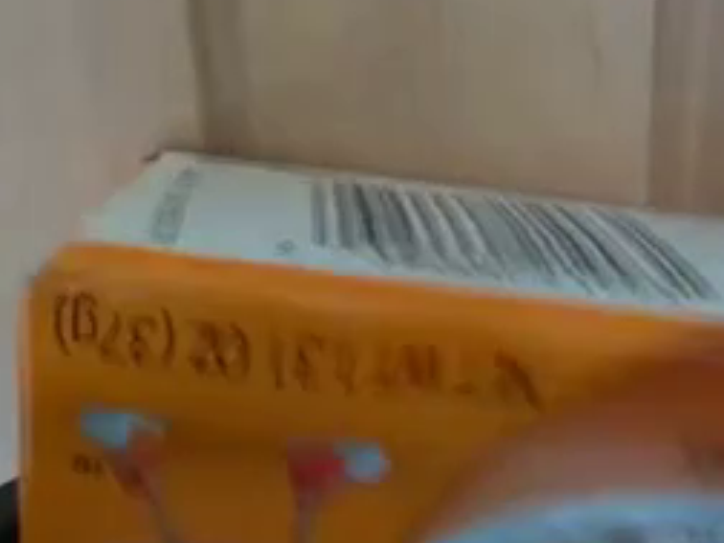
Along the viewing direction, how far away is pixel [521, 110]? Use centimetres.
10.3
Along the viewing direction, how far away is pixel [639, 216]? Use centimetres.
10.3
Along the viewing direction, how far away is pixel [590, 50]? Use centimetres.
10.1
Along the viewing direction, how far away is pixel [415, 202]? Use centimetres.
9.3
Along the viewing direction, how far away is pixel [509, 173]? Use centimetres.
10.5
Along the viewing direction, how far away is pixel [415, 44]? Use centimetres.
10.0
